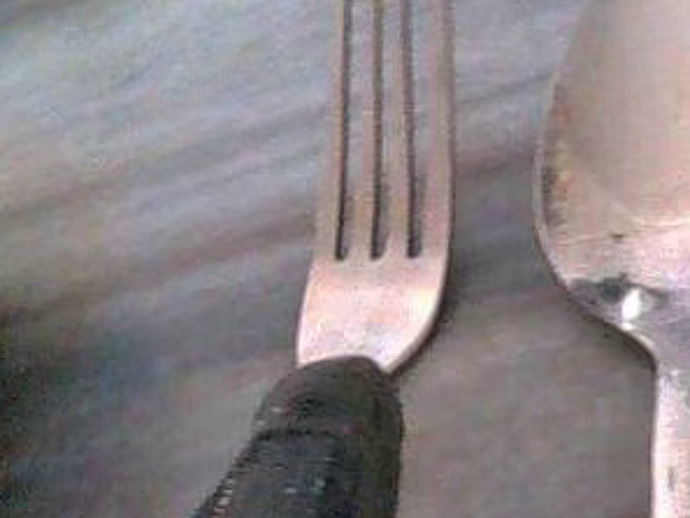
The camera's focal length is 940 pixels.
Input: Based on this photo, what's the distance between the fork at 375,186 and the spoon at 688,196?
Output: The 3D distance between the fork at 375,186 and the spoon at 688,196 comes to 0.052 m.
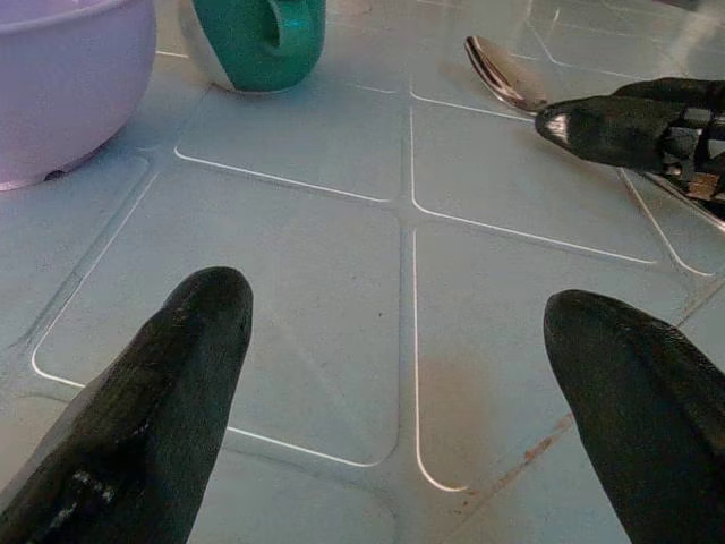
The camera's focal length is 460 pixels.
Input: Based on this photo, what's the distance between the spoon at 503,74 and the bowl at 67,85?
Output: The 3D distance between the spoon at 503,74 and the bowl at 67,85 comes to 0.219 m.
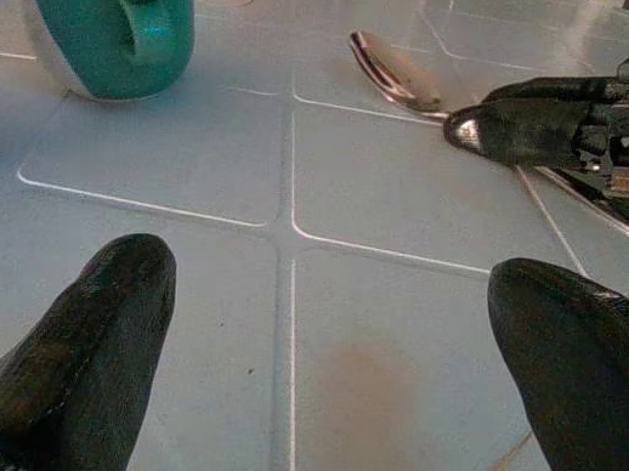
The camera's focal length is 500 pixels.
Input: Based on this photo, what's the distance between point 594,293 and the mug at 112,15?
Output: The 3D distance between point 594,293 and the mug at 112,15 comes to 0.190 m.
